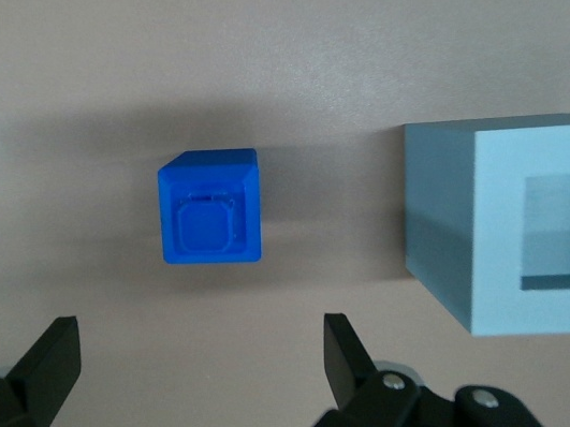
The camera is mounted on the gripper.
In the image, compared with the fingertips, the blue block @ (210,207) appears higher.
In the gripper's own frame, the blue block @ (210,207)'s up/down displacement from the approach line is 3.4 cm up.
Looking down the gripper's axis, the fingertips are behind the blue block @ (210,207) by 2.7 cm.
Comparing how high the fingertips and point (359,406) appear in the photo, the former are higher.
